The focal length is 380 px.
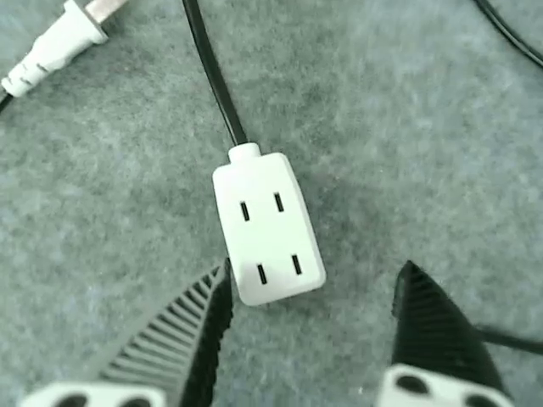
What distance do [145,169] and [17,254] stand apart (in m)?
0.045

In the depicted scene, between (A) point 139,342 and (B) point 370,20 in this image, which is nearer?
(A) point 139,342

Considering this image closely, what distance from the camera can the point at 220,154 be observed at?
12.5cm

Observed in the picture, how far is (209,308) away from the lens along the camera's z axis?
0.322 ft

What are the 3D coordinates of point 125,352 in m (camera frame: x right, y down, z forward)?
(-0.030, 0.033, 0.084)

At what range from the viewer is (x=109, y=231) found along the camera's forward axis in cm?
11.7

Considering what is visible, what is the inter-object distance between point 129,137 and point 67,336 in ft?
0.209

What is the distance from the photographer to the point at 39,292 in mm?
117

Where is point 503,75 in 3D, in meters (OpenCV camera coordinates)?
(0.082, -0.043, 0.133)

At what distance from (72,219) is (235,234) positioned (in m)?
0.049

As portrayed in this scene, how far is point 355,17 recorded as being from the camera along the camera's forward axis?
12.4 cm

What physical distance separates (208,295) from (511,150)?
116mm

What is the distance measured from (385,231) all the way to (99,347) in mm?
101

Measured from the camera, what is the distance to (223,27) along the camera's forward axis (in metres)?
0.120

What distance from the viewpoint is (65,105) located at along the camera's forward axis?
11.5 centimetres

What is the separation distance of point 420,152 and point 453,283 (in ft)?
0.164

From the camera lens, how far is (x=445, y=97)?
13.1 centimetres

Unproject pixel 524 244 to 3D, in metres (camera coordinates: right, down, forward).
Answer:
(0.096, 0.016, 0.142)

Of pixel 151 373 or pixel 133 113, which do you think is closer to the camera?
pixel 151 373

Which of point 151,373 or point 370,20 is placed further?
point 370,20

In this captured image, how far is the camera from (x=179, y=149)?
0.122m
